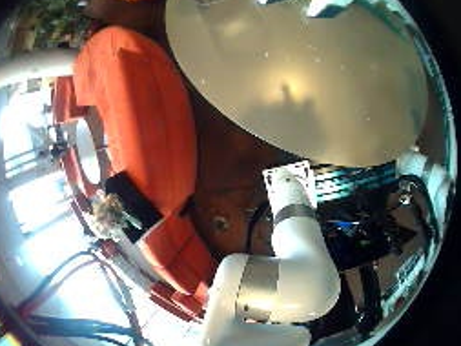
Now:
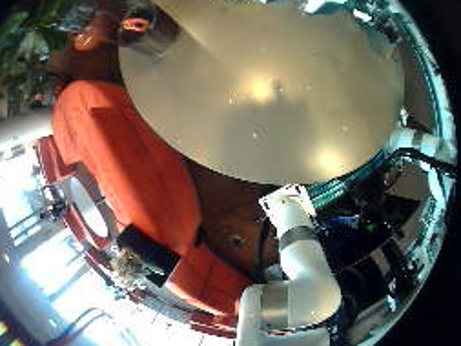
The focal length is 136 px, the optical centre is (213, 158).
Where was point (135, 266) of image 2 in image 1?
[115, 215]
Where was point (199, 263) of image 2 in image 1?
[178, 233]
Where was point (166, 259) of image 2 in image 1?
[148, 215]
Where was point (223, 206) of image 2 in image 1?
[218, 184]
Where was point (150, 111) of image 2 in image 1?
[182, 50]
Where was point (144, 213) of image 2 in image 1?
[141, 163]
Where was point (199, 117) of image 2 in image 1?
[230, 63]
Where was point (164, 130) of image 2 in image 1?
[191, 69]
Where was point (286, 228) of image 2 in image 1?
[288, 203]
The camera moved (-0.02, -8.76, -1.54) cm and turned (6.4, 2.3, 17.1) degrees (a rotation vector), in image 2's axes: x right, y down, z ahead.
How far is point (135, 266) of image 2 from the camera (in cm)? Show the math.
Match in image 1: (115, 215)
Lens distortion: too large to triangulate
Depth ≈ 64.0 cm
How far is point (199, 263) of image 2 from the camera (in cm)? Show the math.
Match in image 1: (178, 233)
Lens distortion: too large to triangulate
Depth ≈ 114.4 cm
